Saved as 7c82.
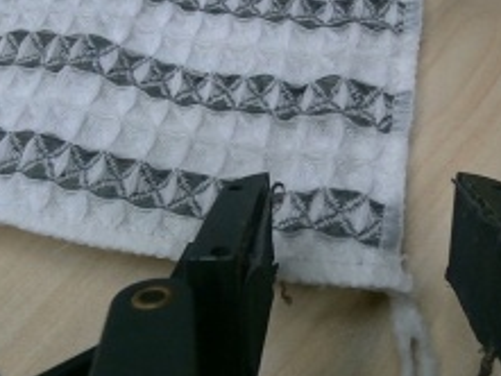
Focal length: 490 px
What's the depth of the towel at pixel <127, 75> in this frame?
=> 5.8 in
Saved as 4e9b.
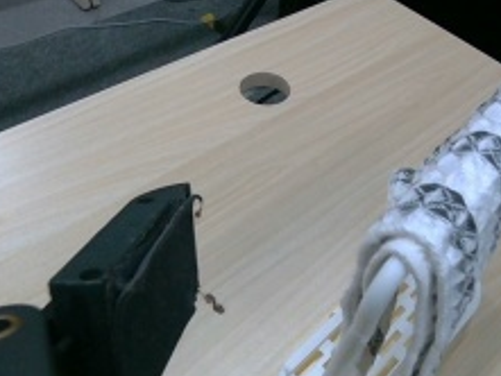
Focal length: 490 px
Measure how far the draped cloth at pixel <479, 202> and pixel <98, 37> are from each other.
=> 61.9 in
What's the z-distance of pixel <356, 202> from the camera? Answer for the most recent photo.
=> 15.4 in
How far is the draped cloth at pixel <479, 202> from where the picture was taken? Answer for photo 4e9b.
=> 5.9 in
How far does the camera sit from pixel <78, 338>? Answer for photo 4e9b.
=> 2.7 in
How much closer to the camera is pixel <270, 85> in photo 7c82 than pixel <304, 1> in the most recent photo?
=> 52.7 in
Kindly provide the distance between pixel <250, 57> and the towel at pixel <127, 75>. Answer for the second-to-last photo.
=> 1.4 in
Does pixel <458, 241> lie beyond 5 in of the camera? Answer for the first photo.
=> no
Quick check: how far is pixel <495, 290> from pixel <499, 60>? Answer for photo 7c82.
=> 3.4 in
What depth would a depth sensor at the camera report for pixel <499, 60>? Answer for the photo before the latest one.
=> 5.1 in
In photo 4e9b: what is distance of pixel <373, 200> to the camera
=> 15.5 in
